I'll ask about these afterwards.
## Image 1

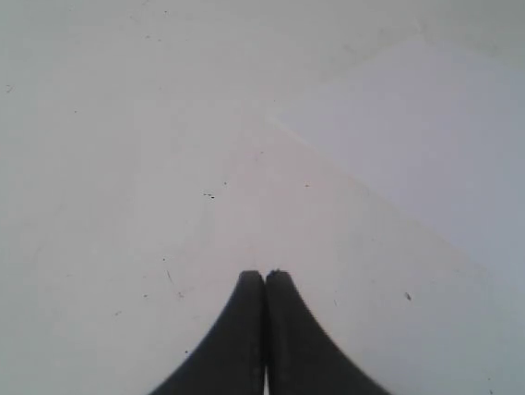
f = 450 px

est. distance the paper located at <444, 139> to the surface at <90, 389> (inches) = 12
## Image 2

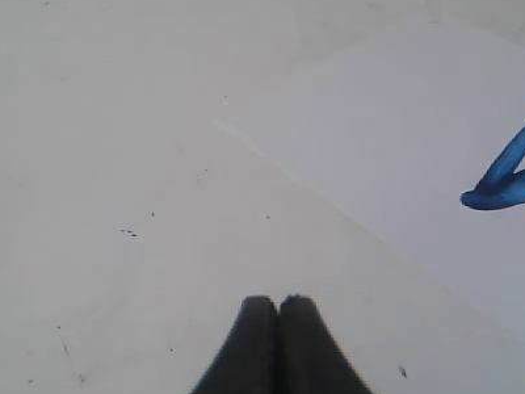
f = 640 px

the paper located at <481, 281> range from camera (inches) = 12
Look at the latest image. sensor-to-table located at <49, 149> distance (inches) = 15
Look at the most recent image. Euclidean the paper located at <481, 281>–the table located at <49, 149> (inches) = 10
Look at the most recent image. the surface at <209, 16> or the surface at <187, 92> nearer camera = surface at <187, 92>
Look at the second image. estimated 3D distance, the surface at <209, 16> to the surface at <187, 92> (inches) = 4
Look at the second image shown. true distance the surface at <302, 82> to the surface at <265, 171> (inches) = 4
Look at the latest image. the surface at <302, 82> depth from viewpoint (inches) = 17
